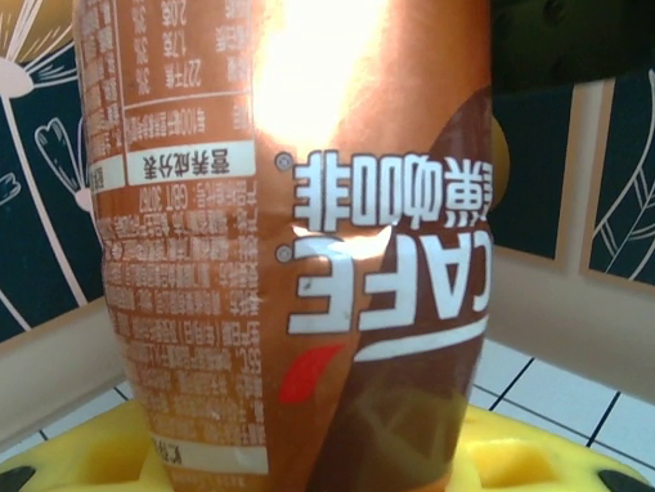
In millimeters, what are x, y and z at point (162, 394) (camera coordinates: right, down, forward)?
(-20, 18, 62)

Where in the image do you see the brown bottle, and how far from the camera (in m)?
[290, 227], 0.057 m

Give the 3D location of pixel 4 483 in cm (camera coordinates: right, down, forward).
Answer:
(-3.9, 2.9, 6.0)

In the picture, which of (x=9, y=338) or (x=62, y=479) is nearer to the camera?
(x=62, y=479)

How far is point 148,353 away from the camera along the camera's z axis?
62mm

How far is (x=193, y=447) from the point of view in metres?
0.061

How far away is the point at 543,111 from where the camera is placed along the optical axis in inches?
24.61

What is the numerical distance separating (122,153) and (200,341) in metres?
0.024

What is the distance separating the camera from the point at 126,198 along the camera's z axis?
0.060 metres

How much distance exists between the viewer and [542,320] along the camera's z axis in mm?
724

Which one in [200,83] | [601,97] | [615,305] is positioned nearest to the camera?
[200,83]

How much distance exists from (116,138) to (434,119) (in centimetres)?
3.8

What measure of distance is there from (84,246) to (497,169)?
1.823 ft

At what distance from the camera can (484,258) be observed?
0.222ft

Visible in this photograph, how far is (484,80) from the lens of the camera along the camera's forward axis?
68mm

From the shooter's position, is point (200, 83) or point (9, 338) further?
point (9, 338)

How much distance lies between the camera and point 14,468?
0.063 m

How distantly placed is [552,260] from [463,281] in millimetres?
681
